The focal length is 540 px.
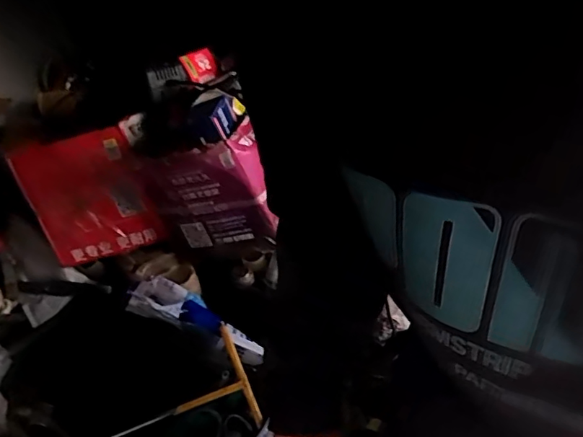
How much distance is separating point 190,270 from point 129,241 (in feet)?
0.395

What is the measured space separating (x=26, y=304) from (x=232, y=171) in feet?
1.415

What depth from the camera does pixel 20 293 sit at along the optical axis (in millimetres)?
879

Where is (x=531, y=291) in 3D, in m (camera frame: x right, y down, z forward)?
(0.104, 0.033, 0.227)

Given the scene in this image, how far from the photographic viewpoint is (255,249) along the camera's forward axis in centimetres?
82.3

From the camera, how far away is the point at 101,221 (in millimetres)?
865

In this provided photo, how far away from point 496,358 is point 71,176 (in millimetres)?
751

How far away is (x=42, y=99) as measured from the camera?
3.985 ft

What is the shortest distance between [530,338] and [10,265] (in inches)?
35.06

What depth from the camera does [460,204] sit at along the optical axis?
23.2 centimetres

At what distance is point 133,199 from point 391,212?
654 millimetres

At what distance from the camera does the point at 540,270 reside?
0.728 ft

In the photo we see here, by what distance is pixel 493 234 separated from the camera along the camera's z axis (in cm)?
23.0

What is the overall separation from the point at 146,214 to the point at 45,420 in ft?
1.127

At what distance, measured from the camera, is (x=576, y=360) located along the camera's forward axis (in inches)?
8.94

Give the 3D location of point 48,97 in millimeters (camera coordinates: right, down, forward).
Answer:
(-534, -257, 1234)

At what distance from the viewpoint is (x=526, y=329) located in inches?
9.24

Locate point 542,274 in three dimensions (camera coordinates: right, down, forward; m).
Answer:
(0.106, 0.025, 0.222)
